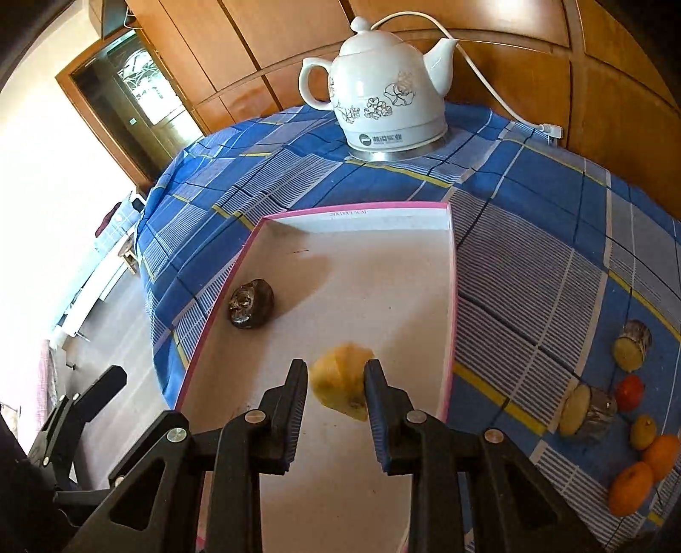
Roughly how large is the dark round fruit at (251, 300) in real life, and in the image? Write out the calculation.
Physical size ~ 4.1 cm
Edges: (251, 280), (251, 329)
Apparent size = 329 - 280 = 49 px
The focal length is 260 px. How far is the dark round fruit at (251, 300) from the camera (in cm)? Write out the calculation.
Depth = focal length * physical size / apparent size = 260 * 4.1 / 49 = 21.8 cm
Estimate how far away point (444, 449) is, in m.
0.061
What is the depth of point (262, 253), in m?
0.256
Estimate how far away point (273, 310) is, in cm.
22.1
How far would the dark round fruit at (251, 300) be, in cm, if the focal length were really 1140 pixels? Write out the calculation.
Depth = focal length * physical size / apparent size = 1140 * 4.1 / 49 = 95.4 cm
